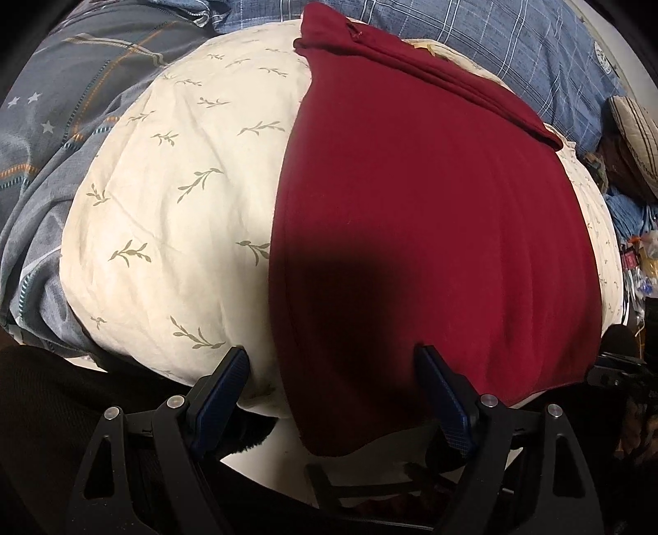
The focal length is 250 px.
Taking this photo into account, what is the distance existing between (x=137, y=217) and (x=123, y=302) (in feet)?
0.145

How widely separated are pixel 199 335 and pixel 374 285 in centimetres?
8.4

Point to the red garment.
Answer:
(432,231)

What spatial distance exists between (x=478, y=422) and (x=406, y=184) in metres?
0.123

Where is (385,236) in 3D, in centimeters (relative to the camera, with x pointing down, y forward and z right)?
(-2.2, 12.2, 2.7)

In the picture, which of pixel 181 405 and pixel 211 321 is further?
pixel 211 321

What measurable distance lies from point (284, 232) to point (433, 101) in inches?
7.68

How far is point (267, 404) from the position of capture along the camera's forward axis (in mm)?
118

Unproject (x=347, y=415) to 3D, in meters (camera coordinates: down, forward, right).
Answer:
(0.060, 0.102, 0.007)

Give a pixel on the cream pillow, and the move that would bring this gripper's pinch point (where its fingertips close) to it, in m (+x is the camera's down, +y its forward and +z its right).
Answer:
(173, 198), offset (-0.077, -0.024, -0.081)

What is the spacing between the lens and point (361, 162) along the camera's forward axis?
12.9 cm

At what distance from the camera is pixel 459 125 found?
17.3 centimetres

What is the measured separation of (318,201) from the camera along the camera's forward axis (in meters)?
0.115

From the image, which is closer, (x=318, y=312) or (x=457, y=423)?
(x=457, y=423)

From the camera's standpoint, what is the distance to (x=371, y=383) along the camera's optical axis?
4.15 inches

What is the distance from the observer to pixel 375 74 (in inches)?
6.60

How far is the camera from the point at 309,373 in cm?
10.1

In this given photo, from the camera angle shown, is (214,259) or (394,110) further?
(394,110)

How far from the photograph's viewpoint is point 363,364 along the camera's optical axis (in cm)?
10.6
